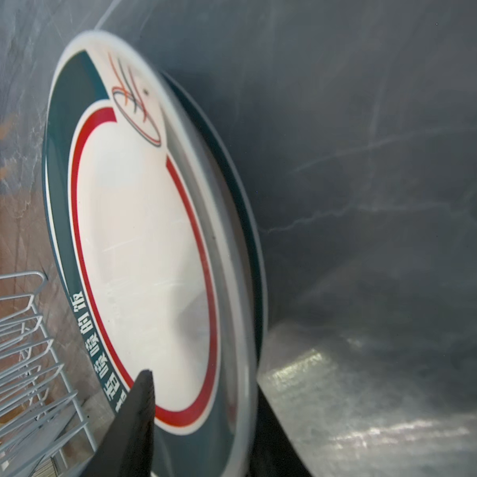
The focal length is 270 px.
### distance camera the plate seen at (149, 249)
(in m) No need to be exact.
0.13 m.

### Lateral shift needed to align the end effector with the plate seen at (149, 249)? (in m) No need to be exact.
0.02 m to the left.

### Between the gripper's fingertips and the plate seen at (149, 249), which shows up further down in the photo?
The gripper's fingertips.

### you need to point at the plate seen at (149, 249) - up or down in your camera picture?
Up.

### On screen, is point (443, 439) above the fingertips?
No.

